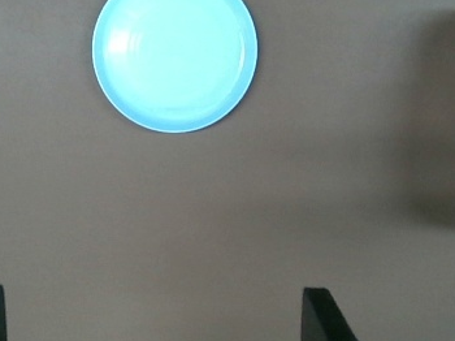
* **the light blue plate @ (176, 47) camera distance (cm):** 57.9
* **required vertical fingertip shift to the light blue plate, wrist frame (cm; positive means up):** +11.4
